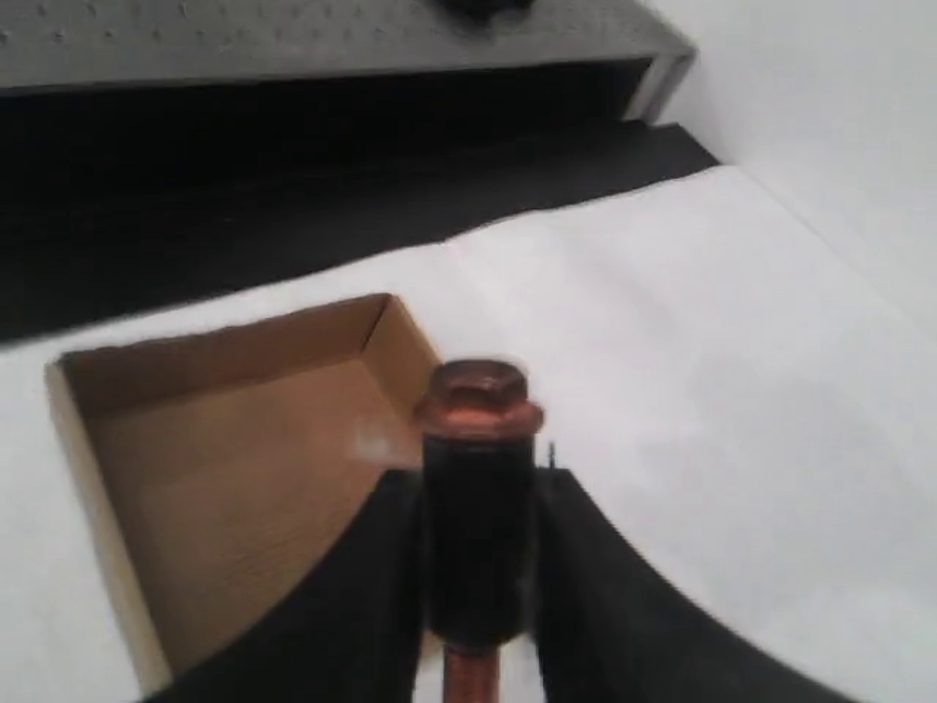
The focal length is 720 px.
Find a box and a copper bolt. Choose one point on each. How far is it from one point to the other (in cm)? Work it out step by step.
Box: at (229, 447), depth: about 27.6 cm
Copper bolt: at (476, 402), depth: about 10.2 cm
Offset in the image plane: about 10.0 cm
Depth offset = 27.6 - 10.2 = 17.4 cm
Straight-line distance = sqrt(offset in the image plane^2 + depth offset^2) = sqrt(10.0^2 + 17.4^2) = 20.1 cm
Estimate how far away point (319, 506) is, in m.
0.276
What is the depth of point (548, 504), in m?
0.100
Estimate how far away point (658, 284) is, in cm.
40.3
